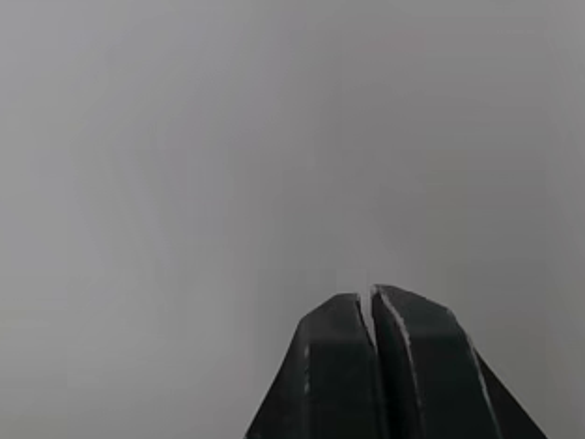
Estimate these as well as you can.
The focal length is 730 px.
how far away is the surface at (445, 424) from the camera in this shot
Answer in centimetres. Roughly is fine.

6cm.

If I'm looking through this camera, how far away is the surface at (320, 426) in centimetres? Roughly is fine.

7cm.

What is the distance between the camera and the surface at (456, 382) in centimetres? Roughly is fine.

7cm.

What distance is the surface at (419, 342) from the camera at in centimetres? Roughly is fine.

7cm.

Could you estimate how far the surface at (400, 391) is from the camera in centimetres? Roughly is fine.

7cm.

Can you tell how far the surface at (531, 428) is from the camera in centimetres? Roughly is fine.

7cm.

